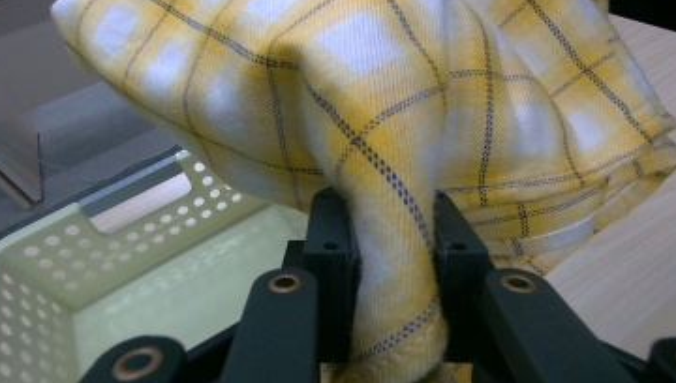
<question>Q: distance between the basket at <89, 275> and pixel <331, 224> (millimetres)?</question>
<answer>332 mm.</answer>
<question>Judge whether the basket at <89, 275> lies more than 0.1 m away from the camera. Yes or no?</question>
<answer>Yes.</answer>
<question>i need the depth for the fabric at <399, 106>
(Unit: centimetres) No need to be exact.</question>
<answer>8 cm.</answer>
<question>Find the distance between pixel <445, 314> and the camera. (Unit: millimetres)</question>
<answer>76 mm.</answer>
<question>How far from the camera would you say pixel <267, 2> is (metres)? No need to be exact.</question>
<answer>0.09 m.</answer>
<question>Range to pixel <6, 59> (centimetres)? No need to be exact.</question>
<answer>129 cm.</answer>
